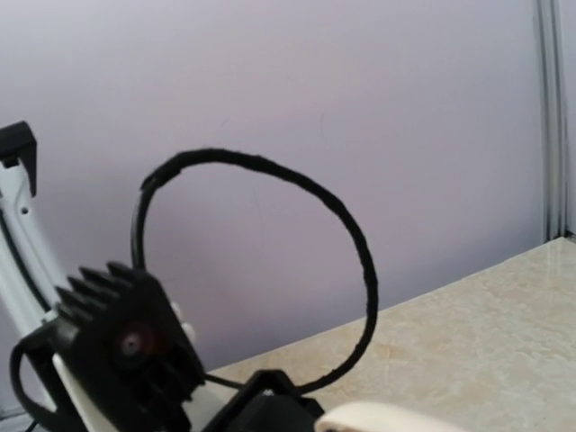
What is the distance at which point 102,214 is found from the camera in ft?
1.93

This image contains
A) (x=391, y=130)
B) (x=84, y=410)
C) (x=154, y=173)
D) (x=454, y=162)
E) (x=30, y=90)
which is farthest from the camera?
(x=454, y=162)

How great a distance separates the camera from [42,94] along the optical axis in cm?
52.0

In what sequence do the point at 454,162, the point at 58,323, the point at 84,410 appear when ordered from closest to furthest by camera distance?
1. the point at 58,323
2. the point at 84,410
3. the point at 454,162

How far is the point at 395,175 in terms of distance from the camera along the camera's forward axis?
68.4cm

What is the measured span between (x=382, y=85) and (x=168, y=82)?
29.5 centimetres

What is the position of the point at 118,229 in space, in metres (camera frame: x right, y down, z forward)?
(-0.223, 0.018, 0.599)

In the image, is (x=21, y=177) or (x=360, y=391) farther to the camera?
(x=360, y=391)

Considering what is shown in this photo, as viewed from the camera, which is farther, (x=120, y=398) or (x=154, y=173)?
(x=154, y=173)

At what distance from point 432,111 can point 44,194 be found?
56.3cm

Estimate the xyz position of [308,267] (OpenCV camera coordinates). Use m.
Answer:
(0.038, 0.078, 0.693)

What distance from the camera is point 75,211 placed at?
0.57m

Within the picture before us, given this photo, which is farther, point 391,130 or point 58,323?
point 391,130

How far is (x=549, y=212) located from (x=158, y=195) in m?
0.69

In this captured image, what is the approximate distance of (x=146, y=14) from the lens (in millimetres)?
524

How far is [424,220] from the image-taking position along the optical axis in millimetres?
725

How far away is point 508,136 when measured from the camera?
71.9 centimetres

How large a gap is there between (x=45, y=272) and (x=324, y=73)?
448 millimetres

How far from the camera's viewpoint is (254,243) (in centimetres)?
65.7

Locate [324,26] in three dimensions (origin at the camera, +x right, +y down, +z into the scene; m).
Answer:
(0.055, -0.253, 0.585)

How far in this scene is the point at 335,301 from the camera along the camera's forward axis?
726mm

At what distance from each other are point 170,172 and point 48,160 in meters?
0.45

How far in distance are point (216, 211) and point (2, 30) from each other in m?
0.36
